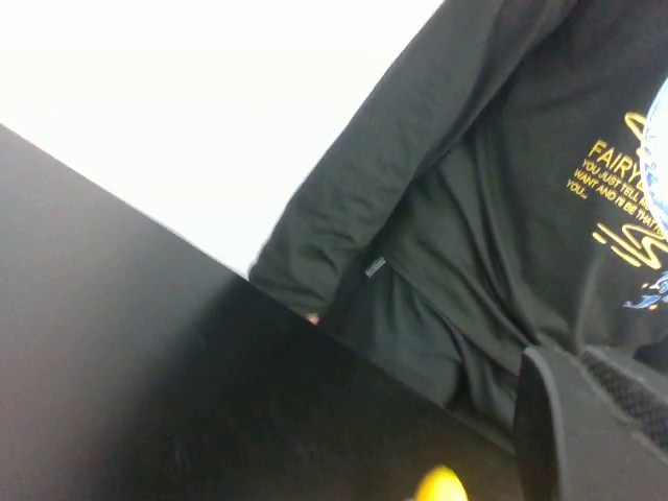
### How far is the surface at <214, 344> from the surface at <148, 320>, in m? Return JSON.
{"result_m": 0.044}

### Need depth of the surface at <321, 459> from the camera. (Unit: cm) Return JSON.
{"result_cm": 37.4}

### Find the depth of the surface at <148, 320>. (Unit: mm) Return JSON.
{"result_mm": 366}

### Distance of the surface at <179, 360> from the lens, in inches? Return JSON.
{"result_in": 14.0}

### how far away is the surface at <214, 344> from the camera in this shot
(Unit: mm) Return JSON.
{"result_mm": 389}

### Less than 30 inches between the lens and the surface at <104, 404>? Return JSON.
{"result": true}

